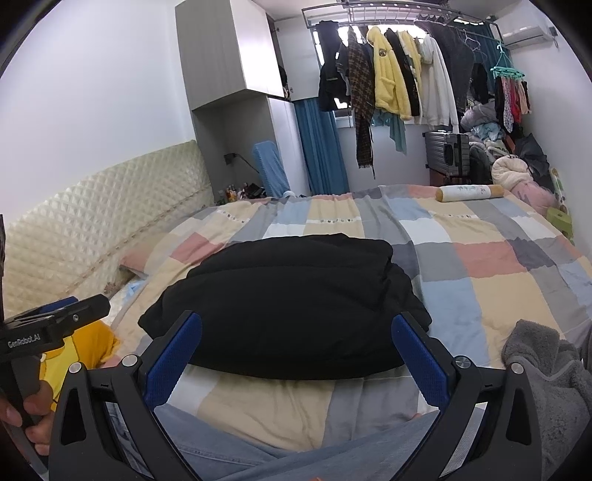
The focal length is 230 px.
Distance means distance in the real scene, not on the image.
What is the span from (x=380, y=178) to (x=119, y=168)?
234.6 centimetres

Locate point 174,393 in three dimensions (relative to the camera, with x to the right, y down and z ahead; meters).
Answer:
(-0.238, 0.294, 0.337)

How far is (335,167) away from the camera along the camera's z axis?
2.25 meters

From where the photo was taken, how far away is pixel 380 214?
830 mm

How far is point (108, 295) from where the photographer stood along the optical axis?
72.9 centimetres

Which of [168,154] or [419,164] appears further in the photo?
[419,164]

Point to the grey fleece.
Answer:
[548, 370]

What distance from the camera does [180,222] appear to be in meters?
1.02

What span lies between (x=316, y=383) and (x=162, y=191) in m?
1.16

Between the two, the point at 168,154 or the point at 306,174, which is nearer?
the point at 168,154

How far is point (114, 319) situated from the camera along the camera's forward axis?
1.817 feet

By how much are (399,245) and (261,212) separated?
0.69 m

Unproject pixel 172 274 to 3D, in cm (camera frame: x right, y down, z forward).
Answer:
(-42.6, 9.8, 71.4)

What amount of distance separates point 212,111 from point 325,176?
1322mm

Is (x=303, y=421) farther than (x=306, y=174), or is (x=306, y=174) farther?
(x=306, y=174)

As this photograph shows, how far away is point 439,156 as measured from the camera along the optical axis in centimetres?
166.2

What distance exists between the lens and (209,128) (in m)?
1.43

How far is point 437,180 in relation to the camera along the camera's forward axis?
1.87 m
